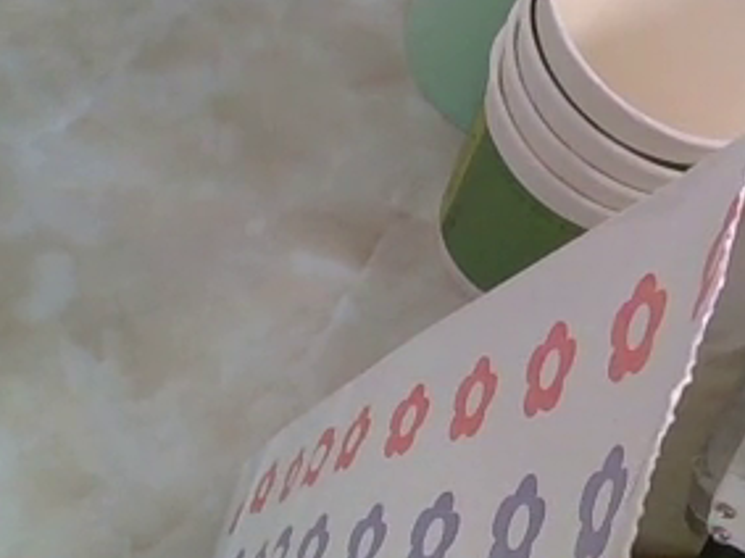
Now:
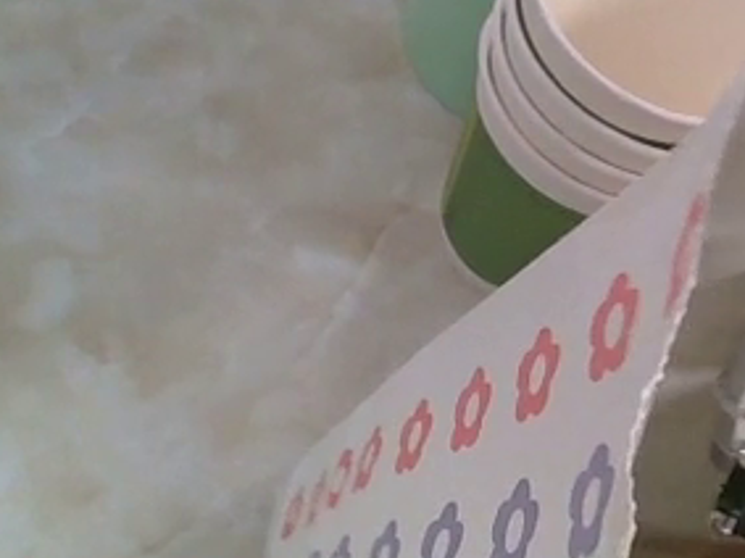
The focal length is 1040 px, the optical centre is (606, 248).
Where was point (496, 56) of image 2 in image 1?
[507, 67]
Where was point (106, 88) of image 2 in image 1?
[110, 85]
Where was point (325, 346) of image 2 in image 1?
[320, 349]
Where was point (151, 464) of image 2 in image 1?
[144, 462]
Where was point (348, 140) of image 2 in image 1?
[349, 146]
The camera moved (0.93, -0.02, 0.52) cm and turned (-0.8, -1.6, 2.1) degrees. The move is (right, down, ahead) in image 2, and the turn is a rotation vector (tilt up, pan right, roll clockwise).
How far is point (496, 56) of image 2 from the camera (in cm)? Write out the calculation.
In image 1: (507, 67)
Lens distortion: small
With the camera's turn undone = (507, 67) rotated by (0.8, 1.6, -2.1) degrees = (529, 56)
Shift in x = 529 − 496 = 33 px
Pixels from centre = 529 − 606 = -77 px
Depth = (focal length × move right − pixels from centre × move ahead) / shift = (1040 × 0.93 − (-77) × 0.52) / 33 = (967.2 − (-40.04)) / 33 = 1007.24 / 33 = 30.5 cm
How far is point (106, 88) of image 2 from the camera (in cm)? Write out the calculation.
In image 1: (110, 85)
Lens distortion: small
With the camera's turn undone = (110, 85) rotated by (0.8, 1.6, -2.1) degrees = (138, 90)
Shift in x = 138 − 106 = 32 px
Pixels from centre = 138 − 606 = -468 px
Depth = (focal length × move right − pixels from centre × move ahead) / shift = (1040 × 0.93 − (-468) × 0.52) / 32 = (967.2 − (-243.36)) / 32 = 1210.56 / 32 = 37.8 cm
